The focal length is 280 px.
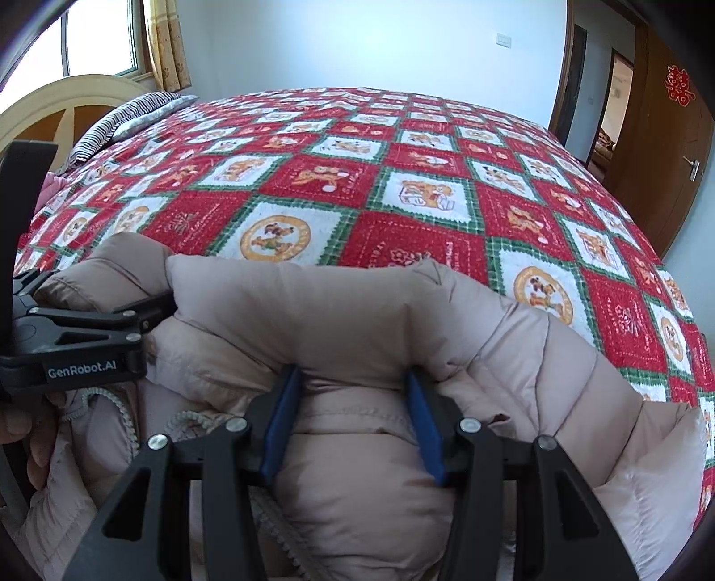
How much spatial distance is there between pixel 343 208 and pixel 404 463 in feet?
0.59

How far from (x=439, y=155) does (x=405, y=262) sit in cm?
21.7

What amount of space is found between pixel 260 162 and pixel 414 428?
0.29 meters

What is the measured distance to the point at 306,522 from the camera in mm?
73

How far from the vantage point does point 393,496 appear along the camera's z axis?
0.08 m

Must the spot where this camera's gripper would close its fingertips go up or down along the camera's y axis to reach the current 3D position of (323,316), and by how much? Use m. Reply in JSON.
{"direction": "up", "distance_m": 0.032}

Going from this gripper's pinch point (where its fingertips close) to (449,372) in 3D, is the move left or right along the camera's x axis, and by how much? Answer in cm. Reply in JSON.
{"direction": "right", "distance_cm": 4.2}

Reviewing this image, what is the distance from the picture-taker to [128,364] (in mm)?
86

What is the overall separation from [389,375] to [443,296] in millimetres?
43

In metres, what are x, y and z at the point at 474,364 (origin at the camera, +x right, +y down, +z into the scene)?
(0.056, 0.026, 0.112)

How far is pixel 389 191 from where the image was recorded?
0.22 m

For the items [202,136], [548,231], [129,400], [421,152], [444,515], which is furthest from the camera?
[202,136]

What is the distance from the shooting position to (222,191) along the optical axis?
225 millimetres

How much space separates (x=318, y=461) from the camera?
0.289 ft

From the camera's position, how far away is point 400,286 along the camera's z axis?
11.5cm

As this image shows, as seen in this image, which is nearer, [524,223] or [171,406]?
[171,406]

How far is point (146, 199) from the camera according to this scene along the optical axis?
23.7 cm

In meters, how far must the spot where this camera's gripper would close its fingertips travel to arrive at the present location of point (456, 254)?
0.11

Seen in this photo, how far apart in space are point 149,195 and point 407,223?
29.6 cm

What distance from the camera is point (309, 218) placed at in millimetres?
196

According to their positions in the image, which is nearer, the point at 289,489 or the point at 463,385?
the point at 289,489

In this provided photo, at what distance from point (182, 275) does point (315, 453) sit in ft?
0.37

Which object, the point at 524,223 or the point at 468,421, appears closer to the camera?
the point at 468,421

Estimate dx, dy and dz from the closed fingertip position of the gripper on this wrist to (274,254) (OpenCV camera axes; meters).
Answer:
(-0.051, -0.070, 0.045)

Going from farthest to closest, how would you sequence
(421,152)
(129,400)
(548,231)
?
1. (421,152)
2. (548,231)
3. (129,400)

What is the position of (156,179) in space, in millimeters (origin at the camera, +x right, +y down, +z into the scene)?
(-267, -175, 279)

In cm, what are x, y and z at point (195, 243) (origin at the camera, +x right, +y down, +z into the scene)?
(-11.7, -4.7, 18.1)
